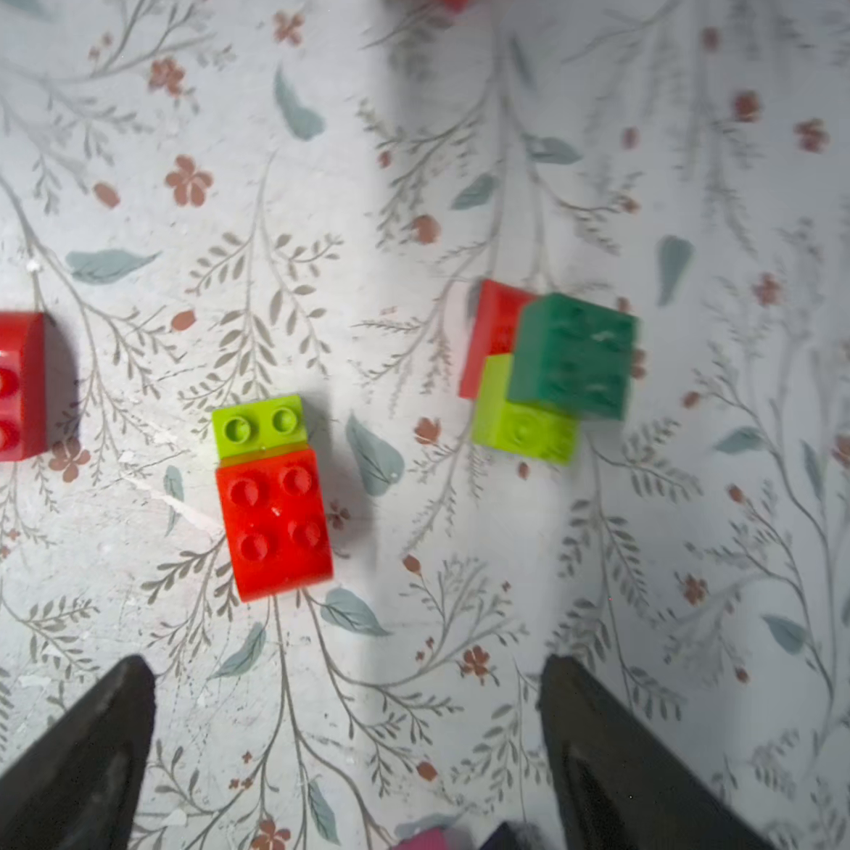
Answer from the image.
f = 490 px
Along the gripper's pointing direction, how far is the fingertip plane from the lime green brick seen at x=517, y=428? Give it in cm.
About 9cm
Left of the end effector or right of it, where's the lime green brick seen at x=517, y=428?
Right
